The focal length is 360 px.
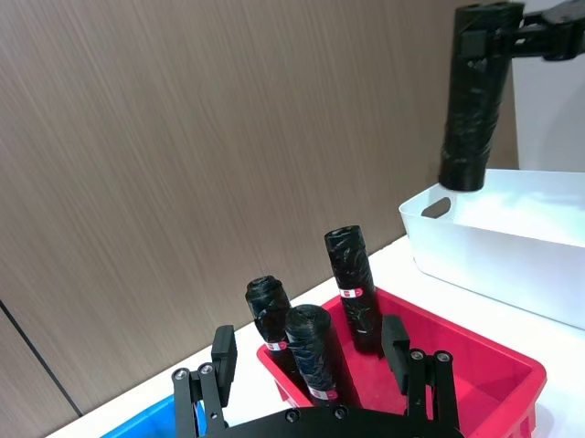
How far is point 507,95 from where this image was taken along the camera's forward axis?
80.3 centimetres

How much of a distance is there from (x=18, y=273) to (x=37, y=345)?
10.3 centimetres

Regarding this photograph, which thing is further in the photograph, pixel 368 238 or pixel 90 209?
pixel 368 238

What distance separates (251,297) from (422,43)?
58.0cm

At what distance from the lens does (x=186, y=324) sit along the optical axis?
0.566 metres

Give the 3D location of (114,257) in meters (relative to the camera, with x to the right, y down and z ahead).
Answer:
(-0.251, 0.061, 0.501)

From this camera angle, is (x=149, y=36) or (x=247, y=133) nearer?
(x=149, y=36)

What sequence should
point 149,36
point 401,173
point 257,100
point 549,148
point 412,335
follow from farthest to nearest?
point 549,148 > point 401,173 > point 257,100 > point 149,36 > point 412,335

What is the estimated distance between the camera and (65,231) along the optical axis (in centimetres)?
46.9

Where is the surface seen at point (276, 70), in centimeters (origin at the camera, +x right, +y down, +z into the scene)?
(-2.7, -22.2, 55.6)

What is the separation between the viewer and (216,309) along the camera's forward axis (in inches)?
22.99

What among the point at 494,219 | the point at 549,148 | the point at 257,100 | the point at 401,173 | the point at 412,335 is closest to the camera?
the point at 412,335

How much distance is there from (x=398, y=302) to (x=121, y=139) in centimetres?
41.8

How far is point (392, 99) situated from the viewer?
0.664m

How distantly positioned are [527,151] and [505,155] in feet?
0.164

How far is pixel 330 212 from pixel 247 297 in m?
0.303

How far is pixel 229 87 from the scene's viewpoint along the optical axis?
1.738ft

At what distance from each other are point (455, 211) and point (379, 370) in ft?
1.134

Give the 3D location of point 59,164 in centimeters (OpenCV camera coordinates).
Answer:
(-29.7, -6.3, 45.3)

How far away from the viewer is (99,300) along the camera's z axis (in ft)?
1.647

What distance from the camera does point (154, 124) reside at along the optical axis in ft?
1.621

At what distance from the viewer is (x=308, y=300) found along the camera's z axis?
63.2 centimetres

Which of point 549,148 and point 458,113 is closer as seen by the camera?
point 458,113
